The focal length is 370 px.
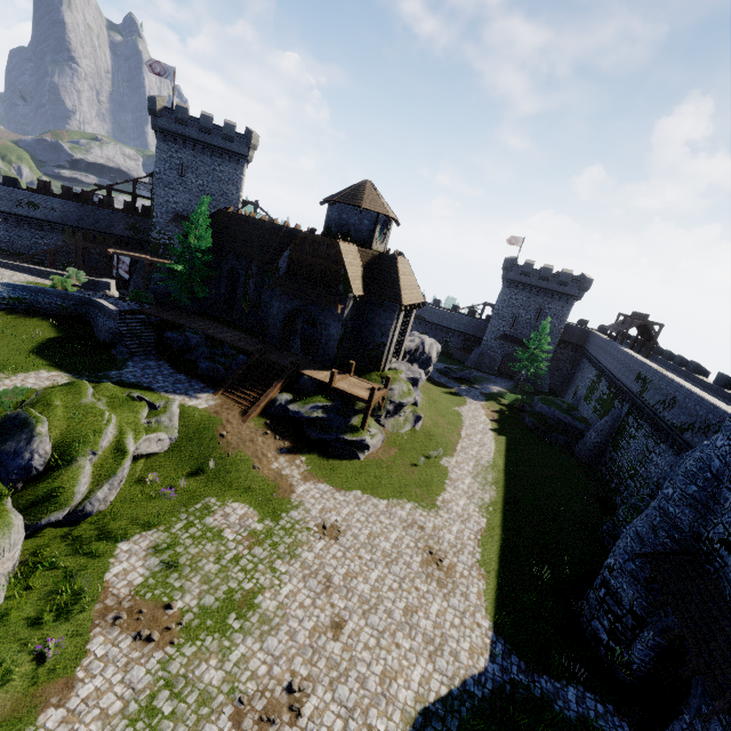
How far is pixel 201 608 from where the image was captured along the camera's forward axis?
1295 cm

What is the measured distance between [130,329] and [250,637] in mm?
23059

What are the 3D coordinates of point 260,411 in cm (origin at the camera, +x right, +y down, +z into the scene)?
(-666, 295, 2328)

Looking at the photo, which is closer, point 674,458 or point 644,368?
point 674,458

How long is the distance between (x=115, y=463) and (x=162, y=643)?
308 inches

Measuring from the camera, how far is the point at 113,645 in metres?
11.2

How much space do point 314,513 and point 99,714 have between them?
10.1 m

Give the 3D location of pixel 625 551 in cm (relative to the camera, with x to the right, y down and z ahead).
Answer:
(1134, 810, 1595)

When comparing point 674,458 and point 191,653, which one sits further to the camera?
point 674,458

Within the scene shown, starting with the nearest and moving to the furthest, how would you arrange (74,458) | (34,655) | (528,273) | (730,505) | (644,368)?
1. (34,655)
2. (730,505)
3. (74,458)
4. (644,368)
5. (528,273)

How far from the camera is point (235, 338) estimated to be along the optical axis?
28453 mm

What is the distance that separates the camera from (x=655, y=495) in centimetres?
2122

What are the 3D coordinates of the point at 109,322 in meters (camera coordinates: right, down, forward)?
(-18.39, -3.07, 26.22)

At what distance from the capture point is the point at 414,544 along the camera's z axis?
18.4 metres

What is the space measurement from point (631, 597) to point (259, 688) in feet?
48.1

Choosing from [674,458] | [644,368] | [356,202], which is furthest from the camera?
[644,368]

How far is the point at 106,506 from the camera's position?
1583 cm

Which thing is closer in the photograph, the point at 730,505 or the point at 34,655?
the point at 34,655

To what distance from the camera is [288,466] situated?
840 inches

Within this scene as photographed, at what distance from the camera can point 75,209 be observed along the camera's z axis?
42.7 metres

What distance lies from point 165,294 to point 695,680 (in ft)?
123

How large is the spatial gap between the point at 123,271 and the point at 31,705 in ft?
144

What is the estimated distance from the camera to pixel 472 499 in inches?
924
